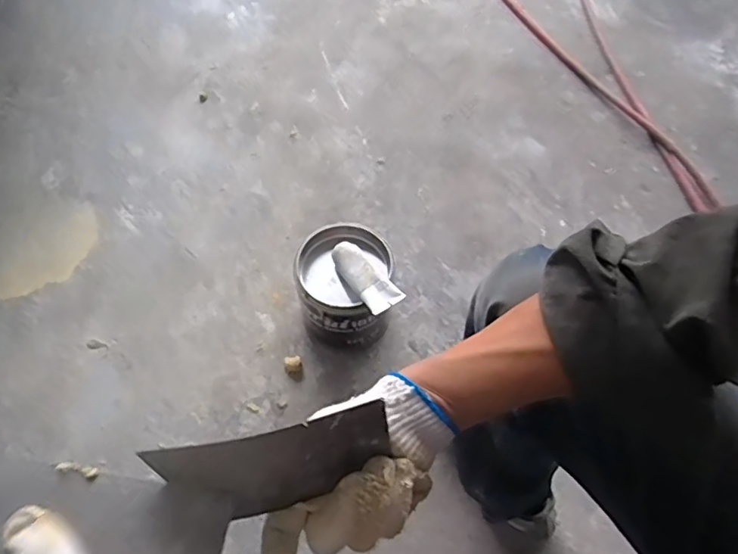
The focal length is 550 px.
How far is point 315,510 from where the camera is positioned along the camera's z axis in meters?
0.356

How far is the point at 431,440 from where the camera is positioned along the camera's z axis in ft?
1.239

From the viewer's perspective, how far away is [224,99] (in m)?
1.193

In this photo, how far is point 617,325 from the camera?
0.356m

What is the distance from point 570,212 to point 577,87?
0.339m

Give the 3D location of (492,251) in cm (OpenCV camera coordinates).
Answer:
(23.1, -4.7, 103.9)

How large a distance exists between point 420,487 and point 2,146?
1.162 m

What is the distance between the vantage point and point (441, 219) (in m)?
1.061

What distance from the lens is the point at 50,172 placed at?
109.6 centimetres

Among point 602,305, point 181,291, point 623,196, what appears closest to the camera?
point 602,305

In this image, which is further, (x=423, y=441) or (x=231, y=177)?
(x=231, y=177)

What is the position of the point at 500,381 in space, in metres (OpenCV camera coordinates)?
(0.090, 0.072, 0.380)

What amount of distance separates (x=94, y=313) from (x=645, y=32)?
1.326 m

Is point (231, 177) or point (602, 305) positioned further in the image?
point (231, 177)

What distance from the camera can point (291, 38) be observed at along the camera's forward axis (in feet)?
4.131

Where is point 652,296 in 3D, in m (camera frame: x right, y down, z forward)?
(0.178, 0.012, 0.349)

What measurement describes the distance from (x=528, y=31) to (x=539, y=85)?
0.161 m

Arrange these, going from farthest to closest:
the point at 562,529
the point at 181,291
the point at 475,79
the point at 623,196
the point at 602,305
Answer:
the point at 475,79
the point at 623,196
the point at 181,291
the point at 562,529
the point at 602,305

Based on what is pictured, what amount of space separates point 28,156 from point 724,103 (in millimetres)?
1470

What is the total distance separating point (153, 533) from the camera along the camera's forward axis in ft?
1.042

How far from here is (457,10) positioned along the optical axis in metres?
1.344

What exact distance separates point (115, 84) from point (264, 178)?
441 millimetres

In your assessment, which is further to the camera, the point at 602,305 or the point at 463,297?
the point at 463,297
